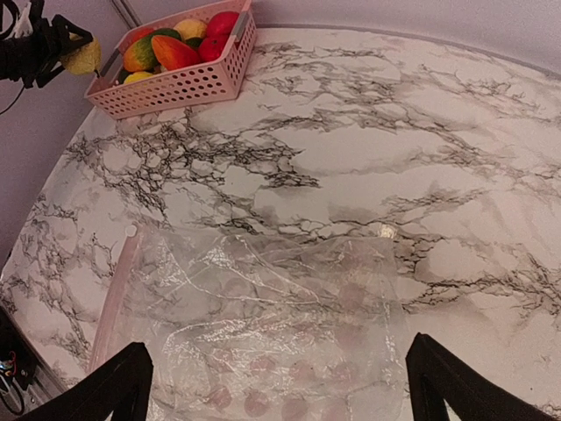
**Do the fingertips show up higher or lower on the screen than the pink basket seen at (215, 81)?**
Lower.

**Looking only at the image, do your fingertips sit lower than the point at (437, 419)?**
Nope.

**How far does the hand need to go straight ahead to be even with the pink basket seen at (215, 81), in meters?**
0.384 m.

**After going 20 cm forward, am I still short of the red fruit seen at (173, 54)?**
Yep.

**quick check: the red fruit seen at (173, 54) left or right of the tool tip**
Left.

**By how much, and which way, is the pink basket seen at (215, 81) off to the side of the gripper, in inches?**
3.4 in left.

